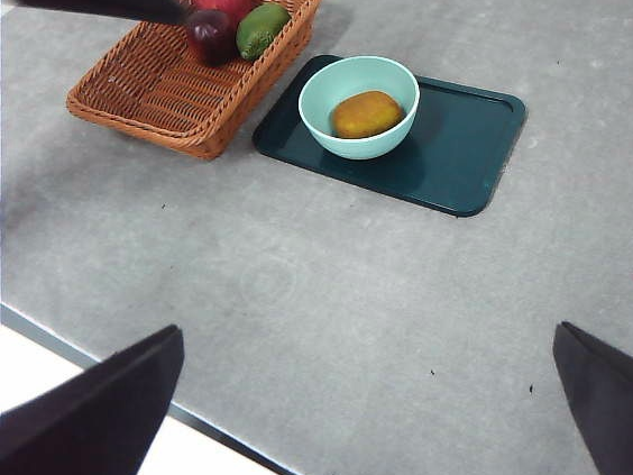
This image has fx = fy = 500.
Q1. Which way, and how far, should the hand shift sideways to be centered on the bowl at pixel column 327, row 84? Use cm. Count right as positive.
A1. -4.3

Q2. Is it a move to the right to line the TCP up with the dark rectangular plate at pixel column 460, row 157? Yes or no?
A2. yes

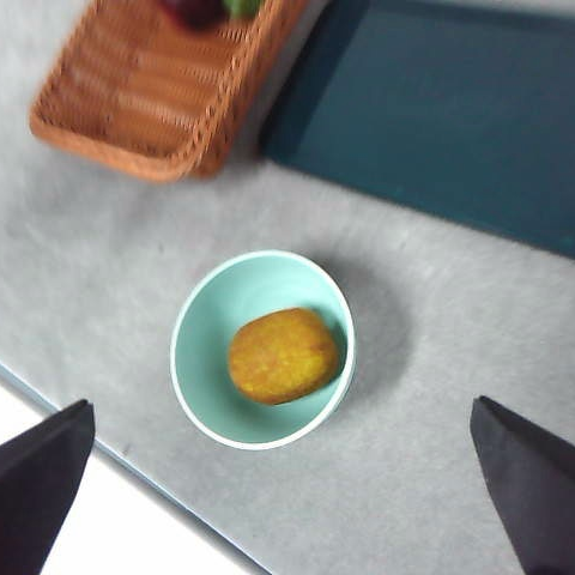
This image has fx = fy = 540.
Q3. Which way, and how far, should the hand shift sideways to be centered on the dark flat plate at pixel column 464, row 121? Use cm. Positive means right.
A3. +12.3

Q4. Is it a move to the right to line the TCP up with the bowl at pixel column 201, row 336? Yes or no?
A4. no

